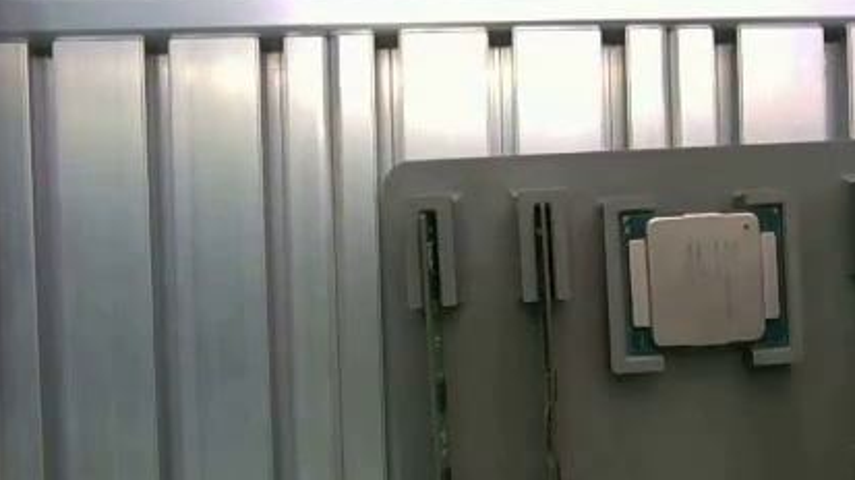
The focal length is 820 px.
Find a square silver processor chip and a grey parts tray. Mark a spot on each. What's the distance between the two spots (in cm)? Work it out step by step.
Square silver processor chip: pixel (706, 280), depth ≈ 26.7 cm
Grey parts tray: pixel (721, 445), depth ≈ 28.2 cm
Difference across the image ≈ 5.8 cm
Depth difference = 28.2 - 26.7 = 1.5 cm
Total distance = sqrt(difference across the image^2 + depth difference^2) = sqrt(5.8^2 + 1.5^2) = 6.0 cm
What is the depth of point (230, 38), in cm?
28.2
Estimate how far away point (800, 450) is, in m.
0.28
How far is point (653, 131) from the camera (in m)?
0.29
